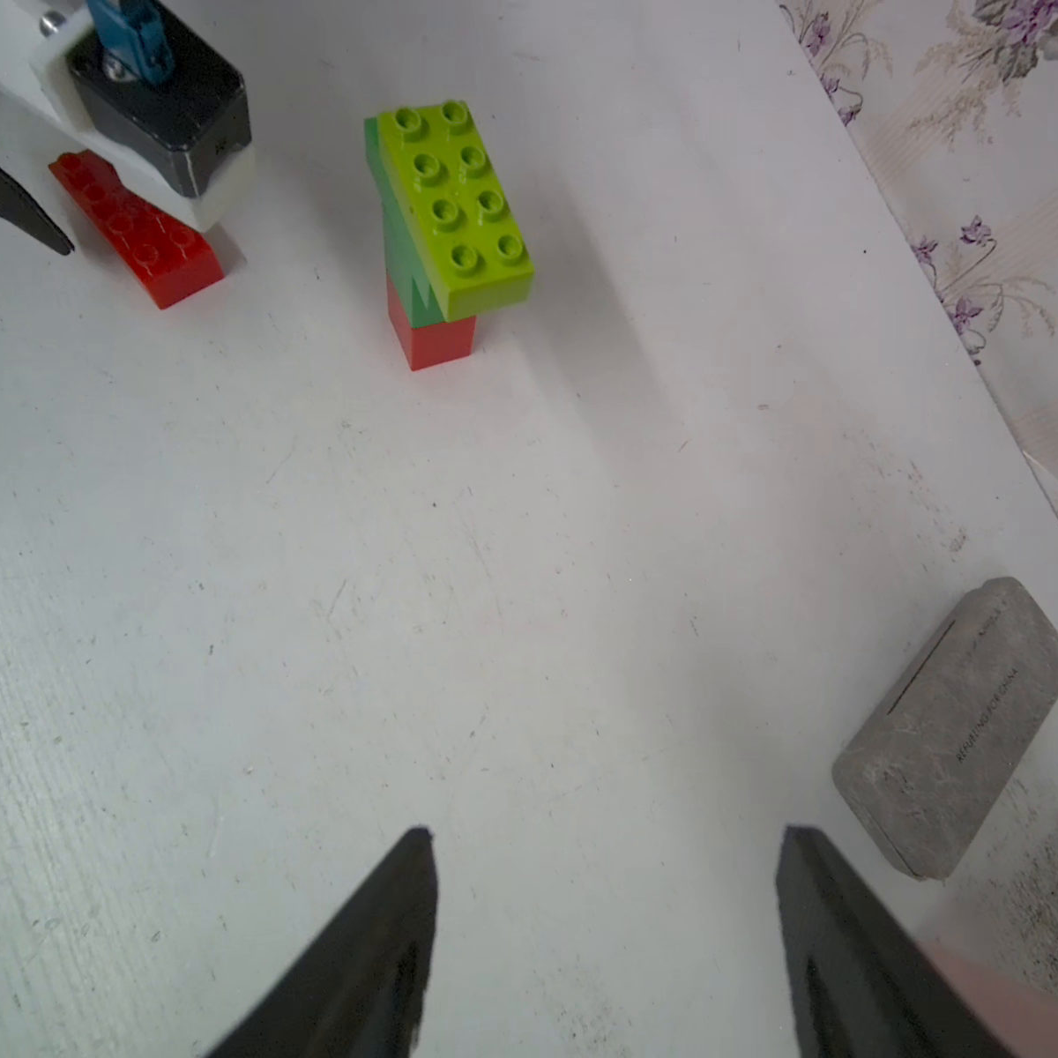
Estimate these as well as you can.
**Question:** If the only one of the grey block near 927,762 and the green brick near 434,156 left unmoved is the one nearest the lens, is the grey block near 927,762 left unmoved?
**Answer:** no

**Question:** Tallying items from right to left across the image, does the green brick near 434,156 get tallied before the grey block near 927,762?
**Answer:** no

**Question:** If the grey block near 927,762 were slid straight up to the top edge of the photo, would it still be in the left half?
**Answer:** no

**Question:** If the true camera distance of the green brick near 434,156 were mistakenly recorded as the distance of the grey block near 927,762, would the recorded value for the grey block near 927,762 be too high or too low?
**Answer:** too low

